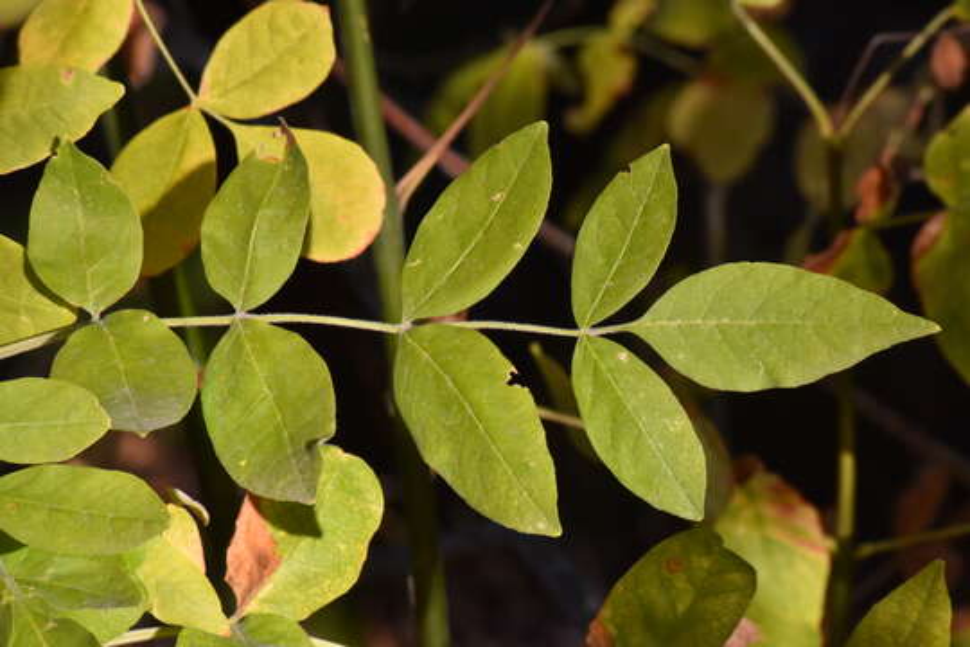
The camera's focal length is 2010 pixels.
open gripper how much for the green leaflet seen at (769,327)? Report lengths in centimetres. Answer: 2.4 centimetres.
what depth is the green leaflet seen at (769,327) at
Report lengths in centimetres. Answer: 38.7 centimetres.
